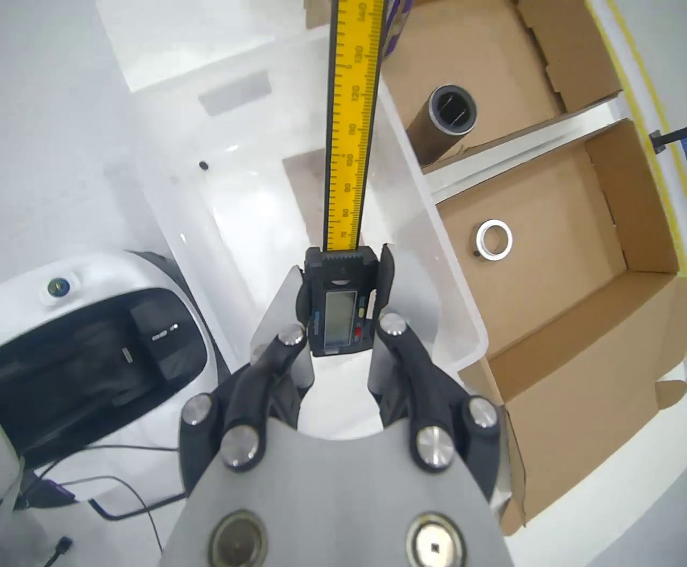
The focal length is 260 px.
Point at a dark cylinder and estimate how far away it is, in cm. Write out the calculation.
Position in the image: (447, 117)
Opposite edges: (423, 104), (456, 142)
Size in pixels = √((456 - 423)² + (142 - 104)²) = 50 px
True size ≈ 4.7 cm
Depth = focal length · true size / size in pixels = 260 · 4.7 / 50 = 24.4 cm
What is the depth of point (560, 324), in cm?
32.4
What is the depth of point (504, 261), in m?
0.322
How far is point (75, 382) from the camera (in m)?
0.625
